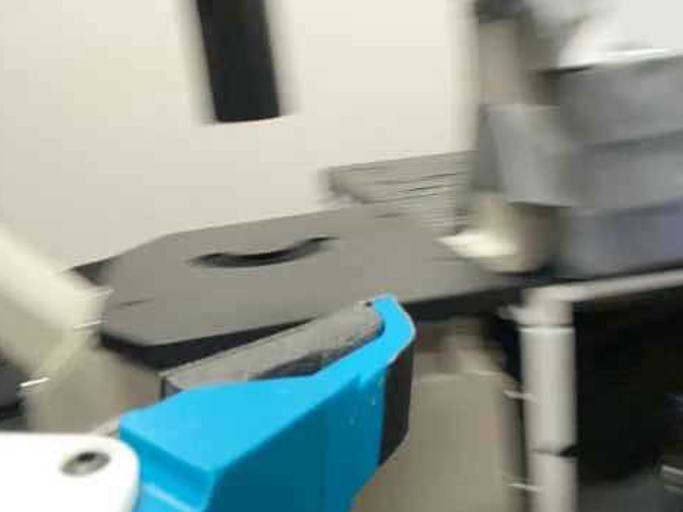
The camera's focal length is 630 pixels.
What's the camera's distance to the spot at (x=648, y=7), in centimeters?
74.9cm or so.
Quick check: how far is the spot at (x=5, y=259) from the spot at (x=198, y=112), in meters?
Roughly 0.604m.
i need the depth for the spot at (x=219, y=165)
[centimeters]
That's 90.9cm.
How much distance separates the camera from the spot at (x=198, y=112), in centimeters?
I'd say 88.8cm.
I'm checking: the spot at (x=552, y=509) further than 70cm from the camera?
no
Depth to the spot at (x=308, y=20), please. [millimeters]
Estimated at 867mm.
